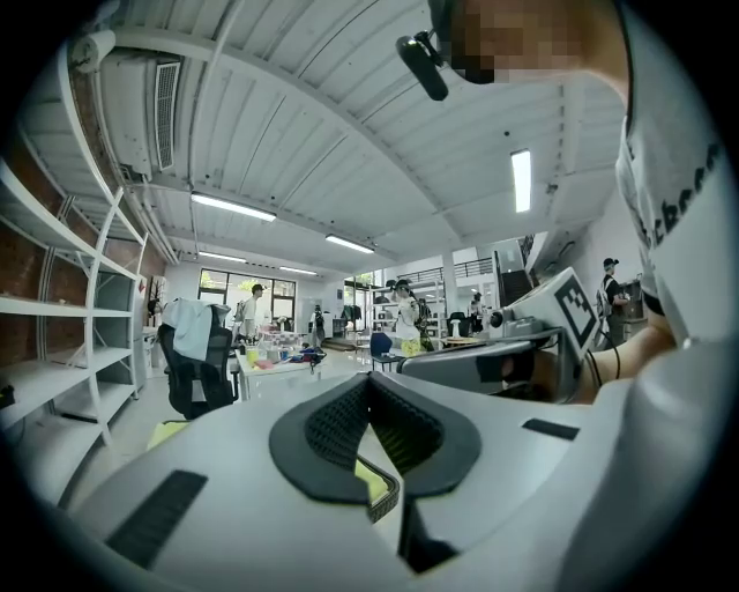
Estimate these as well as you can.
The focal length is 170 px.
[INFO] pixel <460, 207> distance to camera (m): 2.52
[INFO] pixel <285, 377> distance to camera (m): 0.99
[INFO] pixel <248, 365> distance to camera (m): 0.93
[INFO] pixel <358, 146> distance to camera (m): 1.58
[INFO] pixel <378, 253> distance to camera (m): 4.24
